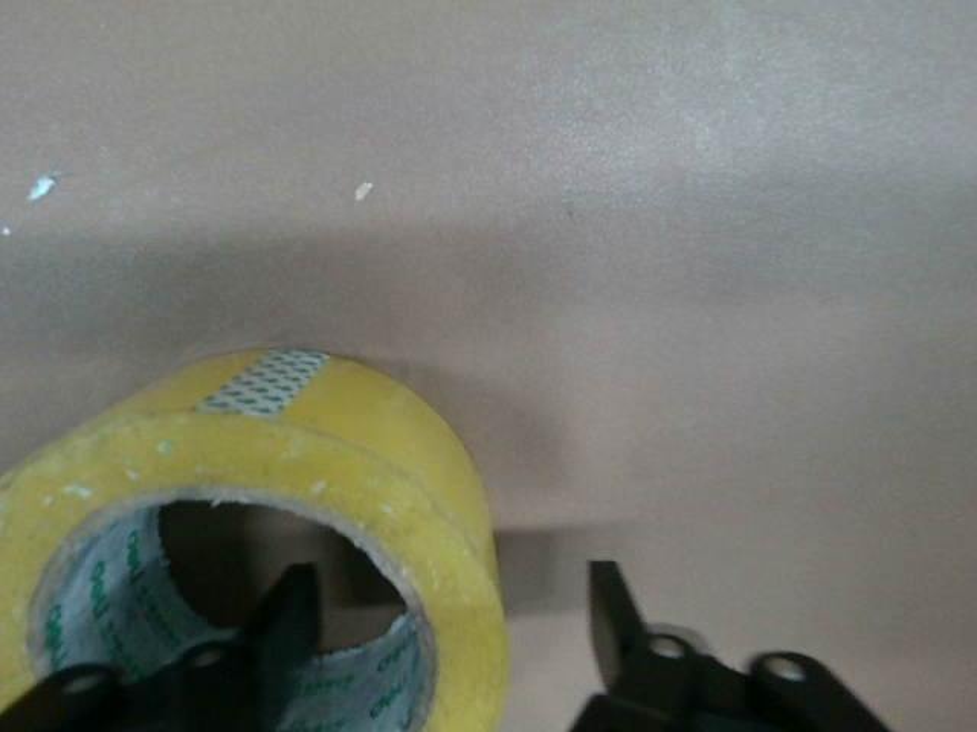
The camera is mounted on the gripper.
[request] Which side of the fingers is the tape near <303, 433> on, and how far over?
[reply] 0.9 inches left
